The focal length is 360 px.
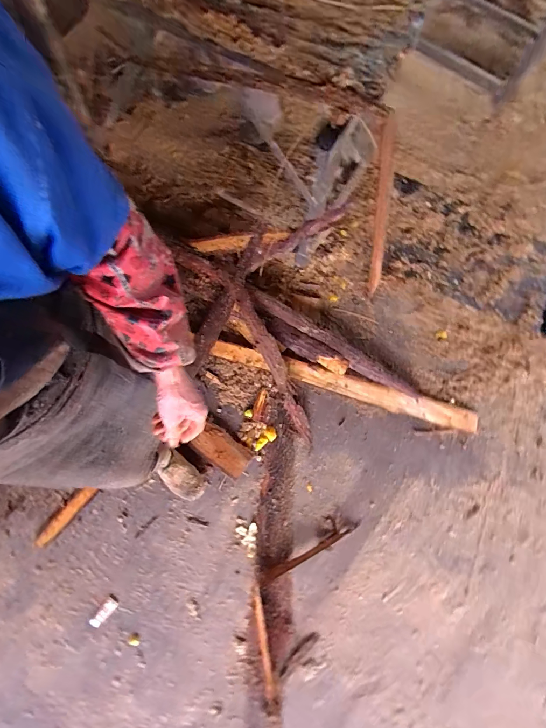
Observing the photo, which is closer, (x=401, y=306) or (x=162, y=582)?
(x=162, y=582)

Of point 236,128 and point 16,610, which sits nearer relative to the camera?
point 16,610

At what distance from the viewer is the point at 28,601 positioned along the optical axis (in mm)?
1059

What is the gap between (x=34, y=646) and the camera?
1.025 m

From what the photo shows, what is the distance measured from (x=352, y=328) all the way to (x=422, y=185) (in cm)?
93.9

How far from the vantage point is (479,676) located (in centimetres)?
111.6

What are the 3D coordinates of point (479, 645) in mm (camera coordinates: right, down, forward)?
(668, 912, 1150)

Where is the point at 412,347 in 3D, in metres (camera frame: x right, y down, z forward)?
(0.556, -0.067, 1.413)

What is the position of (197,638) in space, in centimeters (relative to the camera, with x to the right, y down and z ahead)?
(-23.2, 84.4, 109.1)

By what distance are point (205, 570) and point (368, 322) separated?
106.2cm

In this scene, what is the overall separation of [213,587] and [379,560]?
55.9cm

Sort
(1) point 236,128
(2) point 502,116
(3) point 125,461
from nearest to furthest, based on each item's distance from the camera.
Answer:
1. (3) point 125,461
2. (1) point 236,128
3. (2) point 502,116

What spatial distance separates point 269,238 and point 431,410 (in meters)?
0.883

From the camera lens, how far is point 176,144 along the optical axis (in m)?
1.631

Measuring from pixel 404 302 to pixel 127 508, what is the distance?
4.276ft

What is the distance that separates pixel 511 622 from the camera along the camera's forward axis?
1.163m

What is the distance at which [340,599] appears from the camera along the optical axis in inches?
45.92

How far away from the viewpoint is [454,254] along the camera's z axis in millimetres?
1594

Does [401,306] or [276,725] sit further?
[401,306]

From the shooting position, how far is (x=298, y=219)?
1538 millimetres

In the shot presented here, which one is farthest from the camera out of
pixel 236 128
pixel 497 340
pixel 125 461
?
pixel 236 128

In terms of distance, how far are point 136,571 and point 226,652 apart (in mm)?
372

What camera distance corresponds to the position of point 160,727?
1.008 metres
